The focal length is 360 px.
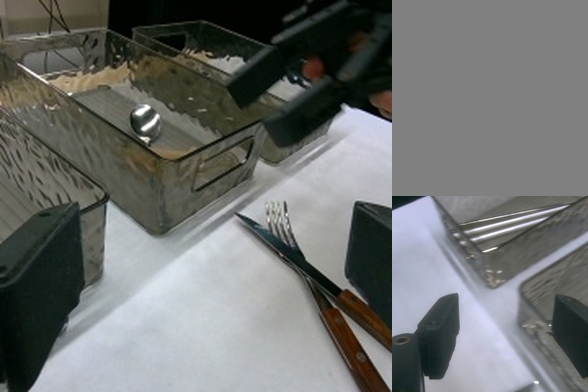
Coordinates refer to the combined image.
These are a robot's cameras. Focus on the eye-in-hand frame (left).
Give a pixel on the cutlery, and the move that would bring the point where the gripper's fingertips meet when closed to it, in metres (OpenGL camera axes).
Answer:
(278, 245), offset (0.062, -0.034, -0.186)

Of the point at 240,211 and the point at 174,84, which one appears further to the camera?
the point at 174,84

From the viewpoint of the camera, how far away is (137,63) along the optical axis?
17.65 inches

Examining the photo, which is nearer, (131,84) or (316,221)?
(316,221)

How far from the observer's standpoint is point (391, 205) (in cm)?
38.7

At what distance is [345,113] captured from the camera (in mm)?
564

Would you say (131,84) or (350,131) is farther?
(350,131)

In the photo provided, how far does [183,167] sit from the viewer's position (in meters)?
0.256

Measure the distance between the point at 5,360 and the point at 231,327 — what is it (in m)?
0.192

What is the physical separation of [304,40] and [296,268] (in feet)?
0.556

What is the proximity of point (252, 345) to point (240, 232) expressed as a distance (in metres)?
0.104

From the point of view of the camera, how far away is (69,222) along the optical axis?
3.44 inches

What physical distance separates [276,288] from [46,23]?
1.503 meters

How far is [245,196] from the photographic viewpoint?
354mm

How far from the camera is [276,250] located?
296 millimetres

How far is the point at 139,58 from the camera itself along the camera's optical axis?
44.0 centimetres

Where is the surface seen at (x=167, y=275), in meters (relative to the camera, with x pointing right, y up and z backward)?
(-0.021, -0.059, -0.264)

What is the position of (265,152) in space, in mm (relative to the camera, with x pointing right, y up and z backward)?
(79, 49, -406)
